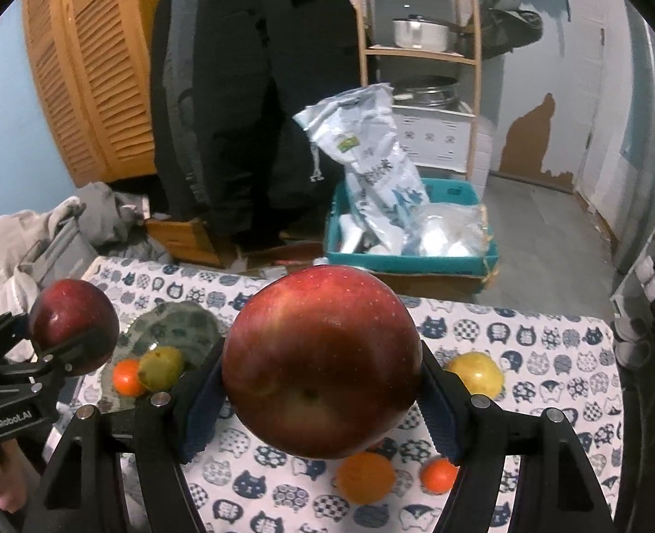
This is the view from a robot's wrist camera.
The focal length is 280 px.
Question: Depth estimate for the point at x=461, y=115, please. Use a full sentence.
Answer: From where the picture was taken, the point at x=461, y=115 is about 0.555 m away.

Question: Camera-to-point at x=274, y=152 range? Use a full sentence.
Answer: Along the camera's viewing axis, the point at x=274, y=152 is 0.610 m out.

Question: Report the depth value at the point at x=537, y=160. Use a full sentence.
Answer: Along the camera's viewing axis, the point at x=537, y=160 is 1.217 m out.

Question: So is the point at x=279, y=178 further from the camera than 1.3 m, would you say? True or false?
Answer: False

